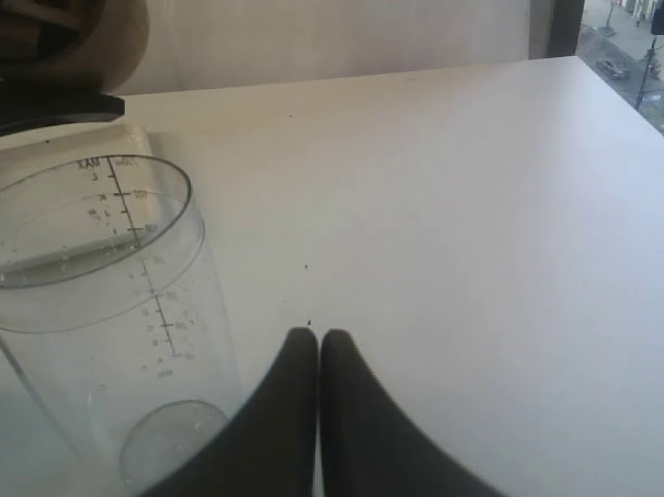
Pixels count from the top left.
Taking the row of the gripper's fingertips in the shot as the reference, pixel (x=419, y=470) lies below it.
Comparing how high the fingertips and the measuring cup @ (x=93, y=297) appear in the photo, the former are lower.
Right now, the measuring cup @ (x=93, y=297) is 11.0cm from the gripper tips.
